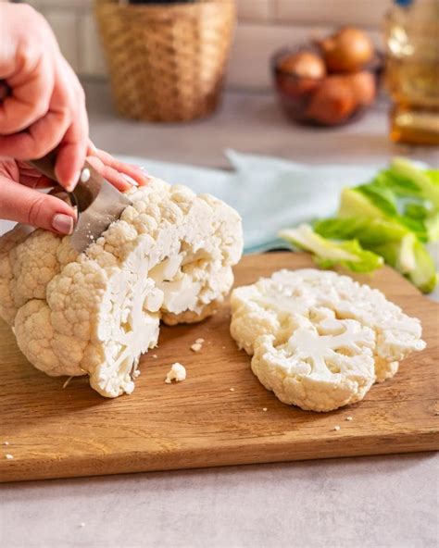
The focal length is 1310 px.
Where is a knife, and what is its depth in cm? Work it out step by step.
Position in the image: (88, 201)
Endpoints: (52, 152), (106, 228)
Span in pixels = √((106 - 52)² + (228 - 152)²) = 93 px
Real span ≈ 8.6 cm
Depth = focal length × real span / span in pixels = 1310 × 8.6 / 93 = 121.1 cm
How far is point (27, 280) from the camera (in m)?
1.22
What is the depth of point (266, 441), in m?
1.17
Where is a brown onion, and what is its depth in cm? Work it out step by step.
Position in the image: (347, 50)
Endpoints: (323, 56), (372, 45)
Span in pixels = √((372 - 323)² + (56 - 45)²) = 50 px
Real span ≈ 7.0 cm
Depth = focal length × real span / span in pixels = 1310 × 7.0 / 50 = 183.4 cm
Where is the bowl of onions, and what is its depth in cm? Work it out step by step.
Position in the image: (328, 79)
Endpoints: (278, 95), (380, 59)
Span in pixels = √((380 - 278)² + (95 - 59)²) = 108 px
Real span ≈ 15.3 cm
Depth = focal length × real span / span in pixels = 1310 × 15.3 / 108 = 185.6 cm
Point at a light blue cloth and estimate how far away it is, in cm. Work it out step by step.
Position in the image: (267, 191)
Endpoints: (120, 157), (365, 181)
Span in pixels = √((365 - 120)² + (181 - 157)²) = 246 px
Real span ≈ 30.3 cm
Depth = focal length × real span / span in pixels = 1310 × 30.3 / 246 = 161.4 cm
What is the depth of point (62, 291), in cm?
119.4
